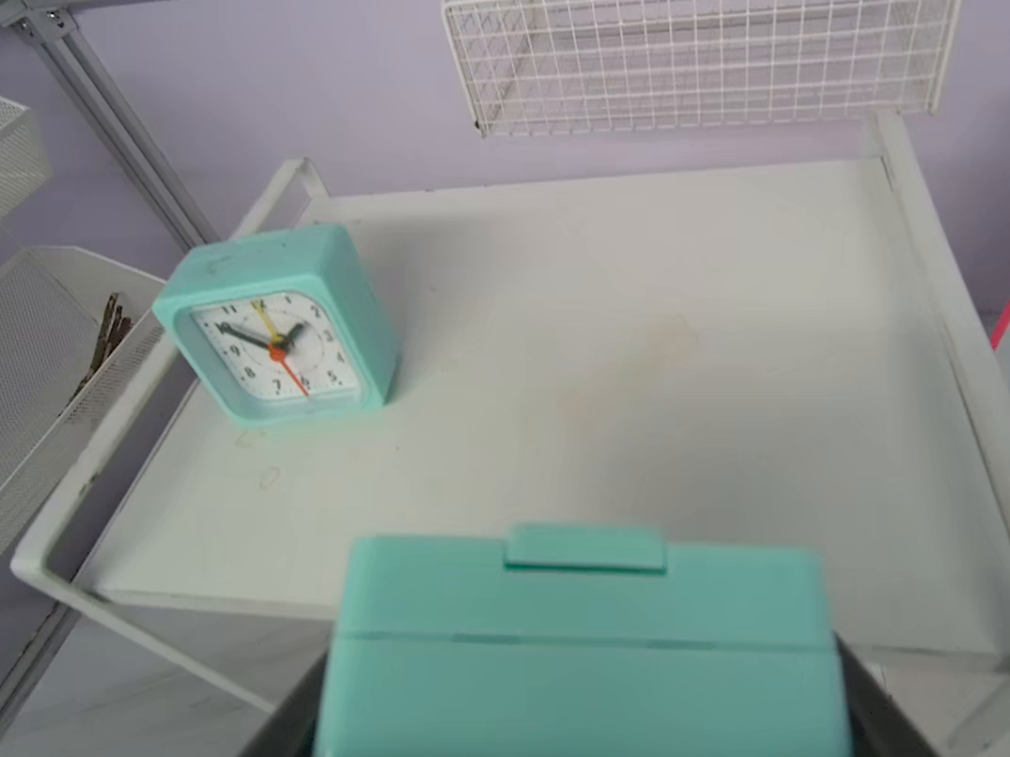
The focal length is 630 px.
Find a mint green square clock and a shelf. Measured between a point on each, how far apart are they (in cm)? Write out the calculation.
Mint green square clock: pixel (584, 693), depth ≈ 6.6 cm
Shelf: pixel (659, 360), depth ≈ 23.1 cm
Offset in the image plane ≈ 3.6 cm
Depth offset = 23.1 - 6.6 = 16.5 cm
Straight-line distance = √(offset in the image plane² + depth offset²) = √(3.6² + 16.5²) = 16.9 cm
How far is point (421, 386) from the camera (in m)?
0.24
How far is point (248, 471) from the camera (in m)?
0.23
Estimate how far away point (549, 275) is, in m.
0.27
